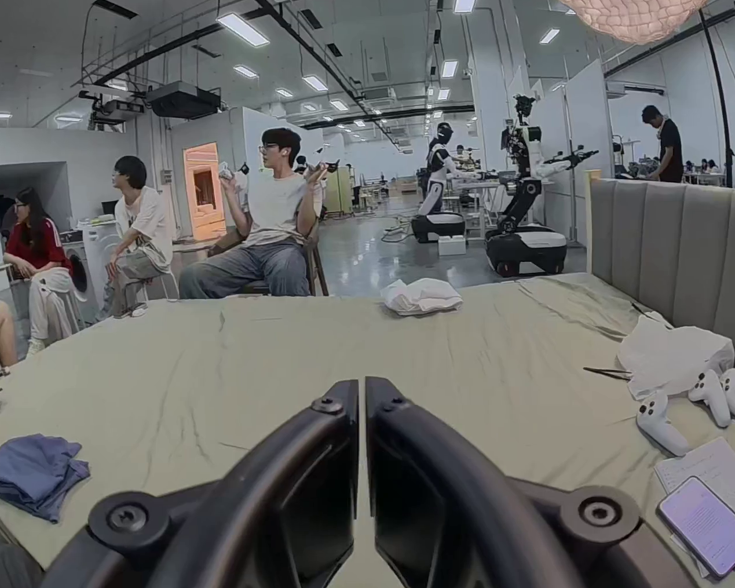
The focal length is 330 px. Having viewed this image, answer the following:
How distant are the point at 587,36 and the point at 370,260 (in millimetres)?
7452

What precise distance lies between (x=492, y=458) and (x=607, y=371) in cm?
33.0

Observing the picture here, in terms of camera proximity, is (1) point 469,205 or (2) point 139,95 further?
(2) point 139,95

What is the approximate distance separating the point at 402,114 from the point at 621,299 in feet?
23.977

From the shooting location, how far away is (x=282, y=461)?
69mm

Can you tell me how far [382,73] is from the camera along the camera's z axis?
698.1cm

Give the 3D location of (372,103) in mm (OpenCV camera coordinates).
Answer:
(136, -4642, 7143)

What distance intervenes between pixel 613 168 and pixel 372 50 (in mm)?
6724

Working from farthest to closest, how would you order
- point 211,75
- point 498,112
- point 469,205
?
point 211,75 → point 498,112 → point 469,205

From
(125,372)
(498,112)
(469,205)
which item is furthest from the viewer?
(498,112)

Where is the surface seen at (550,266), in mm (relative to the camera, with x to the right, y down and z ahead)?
(1535, -187, 2493)

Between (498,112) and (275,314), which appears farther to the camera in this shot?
(498,112)

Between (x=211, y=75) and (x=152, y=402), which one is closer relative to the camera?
(x=152, y=402)

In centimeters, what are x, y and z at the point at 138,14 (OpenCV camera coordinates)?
(-463.9, -525.7, 374.3)

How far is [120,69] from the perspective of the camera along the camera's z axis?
396.7cm

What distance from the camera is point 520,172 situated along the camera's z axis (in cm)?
250.4

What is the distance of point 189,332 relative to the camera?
999 millimetres

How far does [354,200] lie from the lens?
283.49 inches

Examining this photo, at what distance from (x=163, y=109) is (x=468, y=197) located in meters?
6.650

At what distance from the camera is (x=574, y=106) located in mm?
2470

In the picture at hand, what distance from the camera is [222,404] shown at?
2.076 feet

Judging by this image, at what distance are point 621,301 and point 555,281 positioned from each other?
28.5 cm

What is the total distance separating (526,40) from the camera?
5.121 m
